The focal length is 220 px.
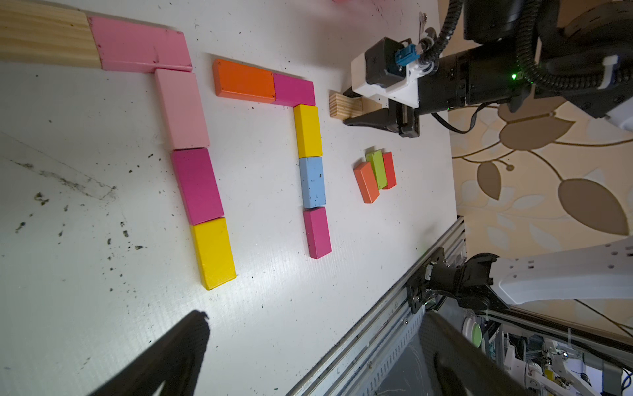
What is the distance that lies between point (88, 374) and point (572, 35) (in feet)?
1.568

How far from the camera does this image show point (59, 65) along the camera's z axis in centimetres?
15.2

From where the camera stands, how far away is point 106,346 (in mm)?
166

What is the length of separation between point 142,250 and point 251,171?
116mm

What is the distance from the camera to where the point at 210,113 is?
21.5cm

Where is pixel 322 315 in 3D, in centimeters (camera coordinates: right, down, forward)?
(1.1, 15.5, 30.9)

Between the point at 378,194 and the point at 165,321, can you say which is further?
the point at 378,194

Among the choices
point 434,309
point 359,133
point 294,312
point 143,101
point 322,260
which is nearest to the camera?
point 143,101

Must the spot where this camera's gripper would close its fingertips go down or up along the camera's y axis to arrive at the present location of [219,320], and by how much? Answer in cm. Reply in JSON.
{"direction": "down", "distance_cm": 6.4}

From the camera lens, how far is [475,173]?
670mm

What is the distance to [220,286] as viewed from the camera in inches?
8.66

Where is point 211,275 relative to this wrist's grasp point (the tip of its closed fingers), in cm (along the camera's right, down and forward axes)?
(-9.5, 1.7, 10.7)

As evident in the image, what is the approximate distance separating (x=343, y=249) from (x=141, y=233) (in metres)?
0.249

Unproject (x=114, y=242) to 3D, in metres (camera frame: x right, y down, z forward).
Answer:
(-0.154, 0.033, 0.169)

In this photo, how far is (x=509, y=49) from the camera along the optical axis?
0.756ft

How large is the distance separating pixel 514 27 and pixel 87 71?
370mm

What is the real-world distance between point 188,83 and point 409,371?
1.941ft

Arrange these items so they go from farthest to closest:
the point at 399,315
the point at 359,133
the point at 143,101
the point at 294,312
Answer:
the point at 399,315 → the point at 359,133 → the point at 294,312 → the point at 143,101

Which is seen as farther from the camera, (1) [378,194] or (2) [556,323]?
(2) [556,323]

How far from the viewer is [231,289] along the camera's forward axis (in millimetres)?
227

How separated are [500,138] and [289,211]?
0.663m

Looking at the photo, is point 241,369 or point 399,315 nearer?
point 241,369

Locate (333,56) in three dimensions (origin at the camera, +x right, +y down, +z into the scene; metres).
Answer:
(0.027, -0.196, 0.329)

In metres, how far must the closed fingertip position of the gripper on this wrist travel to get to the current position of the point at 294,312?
0.202

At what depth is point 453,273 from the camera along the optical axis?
469 millimetres

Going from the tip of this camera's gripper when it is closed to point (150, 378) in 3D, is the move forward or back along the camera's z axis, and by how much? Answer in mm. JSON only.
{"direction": "back", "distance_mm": 32}

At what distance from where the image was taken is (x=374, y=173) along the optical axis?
0.378 metres
